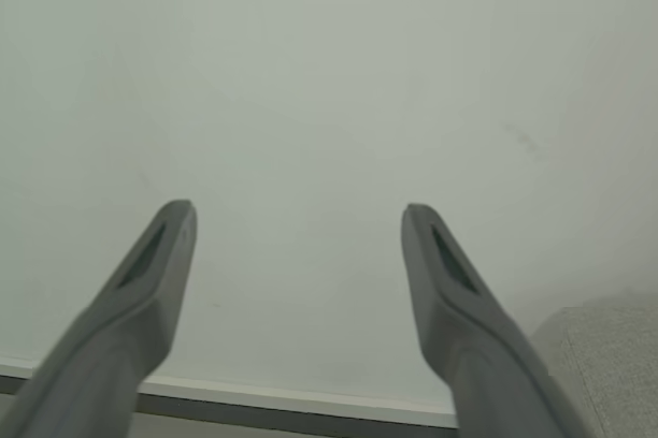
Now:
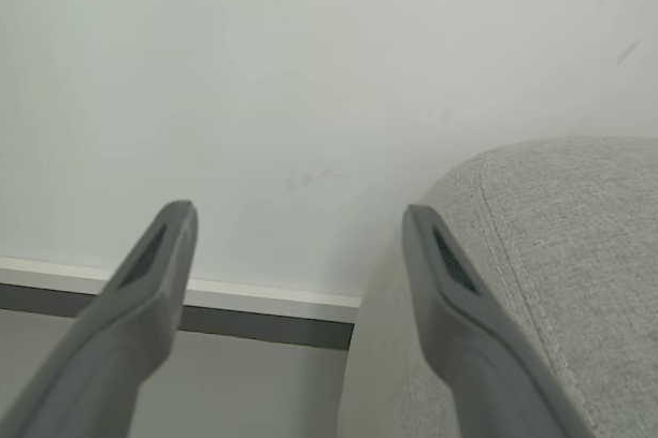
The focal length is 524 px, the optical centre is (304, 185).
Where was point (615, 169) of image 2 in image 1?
[649, 323]
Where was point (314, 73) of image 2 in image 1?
hidden
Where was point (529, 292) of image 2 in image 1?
[596, 404]
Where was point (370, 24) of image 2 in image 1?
[478, 212]
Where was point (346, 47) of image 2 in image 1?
[462, 228]
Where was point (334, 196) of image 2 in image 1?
hidden
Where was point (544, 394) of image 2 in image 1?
on the gripper
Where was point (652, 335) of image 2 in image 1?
out of view
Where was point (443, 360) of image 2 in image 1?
on the gripper
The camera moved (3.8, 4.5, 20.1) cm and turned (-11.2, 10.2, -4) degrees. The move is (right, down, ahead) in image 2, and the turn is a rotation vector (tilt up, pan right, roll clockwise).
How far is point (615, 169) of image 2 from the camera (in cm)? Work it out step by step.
Match in image 1: (649, 323)
Lens distortion: too large to triangulate
Depth by eye ≈ 23.4 cm
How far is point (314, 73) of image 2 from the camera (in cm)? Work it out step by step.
Match in image 1: hidden, so can't triangulate
Depth by eye ≈ 41.0 cm
